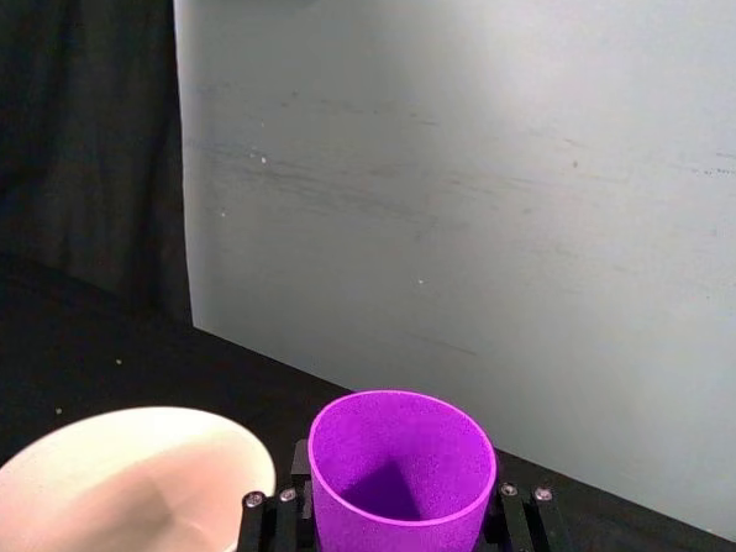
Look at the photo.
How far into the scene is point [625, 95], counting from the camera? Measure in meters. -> 0.595 meters
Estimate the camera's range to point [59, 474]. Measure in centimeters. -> 25.8 centimeters
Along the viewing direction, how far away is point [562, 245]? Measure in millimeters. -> 663 millimeters
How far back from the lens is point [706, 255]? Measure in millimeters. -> 592 millimeters
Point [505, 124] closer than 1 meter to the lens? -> yes
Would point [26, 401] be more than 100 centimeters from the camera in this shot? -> no
